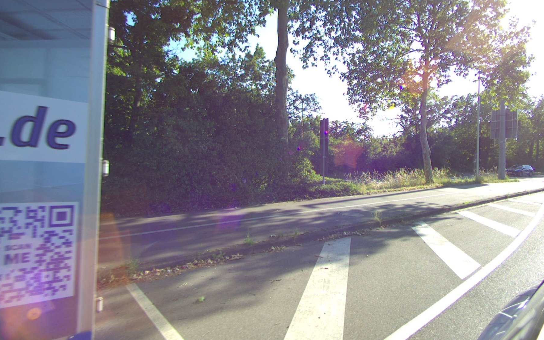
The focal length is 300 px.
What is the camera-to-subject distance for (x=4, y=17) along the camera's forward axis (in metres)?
1.56

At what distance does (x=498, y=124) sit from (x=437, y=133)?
10.7 metres

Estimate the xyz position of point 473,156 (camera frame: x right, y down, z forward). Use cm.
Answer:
(3667, -241, 5557)

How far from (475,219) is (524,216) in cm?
175

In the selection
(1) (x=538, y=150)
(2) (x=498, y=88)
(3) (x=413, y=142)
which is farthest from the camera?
(1) (x=538, y=150)

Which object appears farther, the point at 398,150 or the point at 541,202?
the point at 398,150

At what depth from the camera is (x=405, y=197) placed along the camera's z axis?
12212 mm

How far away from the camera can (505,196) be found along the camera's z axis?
14.4 m

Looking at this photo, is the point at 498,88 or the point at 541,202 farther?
the point at 498,88

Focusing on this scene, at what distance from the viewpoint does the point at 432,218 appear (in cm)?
882

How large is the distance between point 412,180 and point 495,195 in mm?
4403

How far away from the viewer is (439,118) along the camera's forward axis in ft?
130

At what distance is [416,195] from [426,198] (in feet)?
1.92

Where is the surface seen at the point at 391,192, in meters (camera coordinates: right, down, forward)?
(5.37, 0.98, 13.75)

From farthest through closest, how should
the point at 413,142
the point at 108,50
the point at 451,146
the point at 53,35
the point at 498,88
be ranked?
the point at 451,146 → the point at 413,142 → the point at 498,88 → the point at 108,50 → the point at 53,35

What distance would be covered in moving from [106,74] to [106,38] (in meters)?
0.26

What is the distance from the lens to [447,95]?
3976 centimetres

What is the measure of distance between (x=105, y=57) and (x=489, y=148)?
217 feet

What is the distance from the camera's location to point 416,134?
3966cm

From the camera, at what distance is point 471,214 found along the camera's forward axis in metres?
9.53

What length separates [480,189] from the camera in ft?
52.7

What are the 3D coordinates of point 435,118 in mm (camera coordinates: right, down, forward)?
(20653, -6351, 38486)

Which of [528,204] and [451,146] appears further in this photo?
[451,146]
